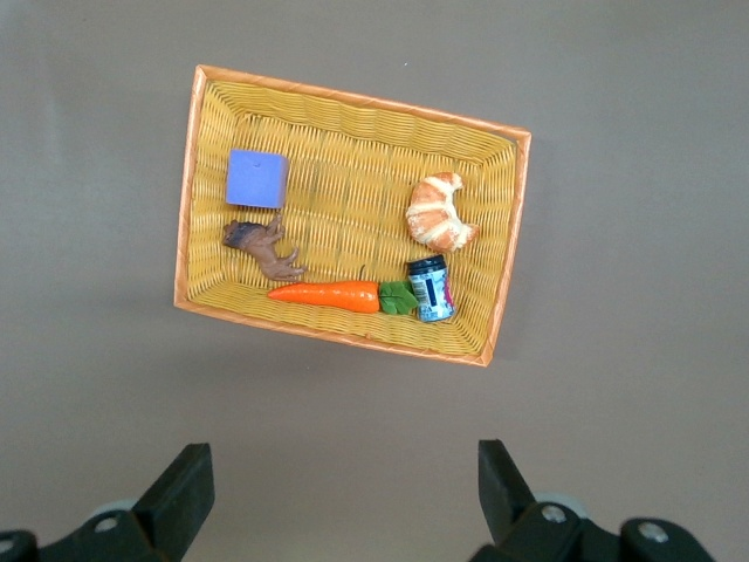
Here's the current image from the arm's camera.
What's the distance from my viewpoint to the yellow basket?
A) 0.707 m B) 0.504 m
B

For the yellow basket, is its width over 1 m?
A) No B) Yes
A

